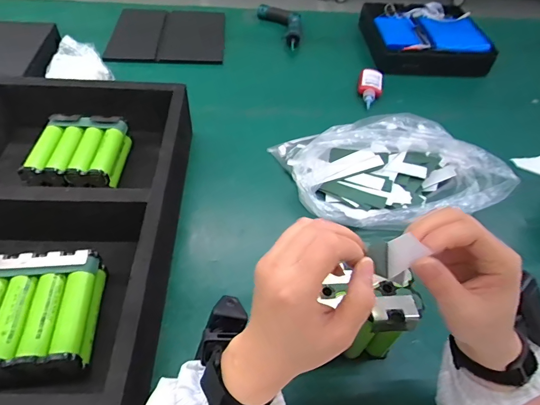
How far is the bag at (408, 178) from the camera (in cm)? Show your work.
Opposite edges: (267, 150), (518, 183)
True span across the line of sight ≈ 48.5 cm
Span in pixels = sqrt((518 - 267)^2 + (183 - 150)^2) = 253 px
Focal length ≈ 370 px
Depth = focal length * true span / span in pixels = 370 * 48.5 / 253 = 70.9 cm
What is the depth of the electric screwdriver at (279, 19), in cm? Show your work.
Opposite edges: (260, 4), (299, 43)
True span across the line of sight ≈ 16.5 cm
Span in pixels = sqrt((299 - 260)^2 + (43 - 4)^2) = 55 px
Depth = focal length * true span / span in pixels = 370 * 16.5 / 55 = 111.0 cm
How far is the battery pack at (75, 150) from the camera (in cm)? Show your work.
Opposite edges: (29, 152), (128, 156)
True span across the line of sight ≈ 17.2 cm
Span in pixels = sqrt((128 - 29)^2 + (156 - 152)^2) = 99 px
Depth = focal length * true span / span in pixels = 370 * 17.2 / 99 = 64.3 cm
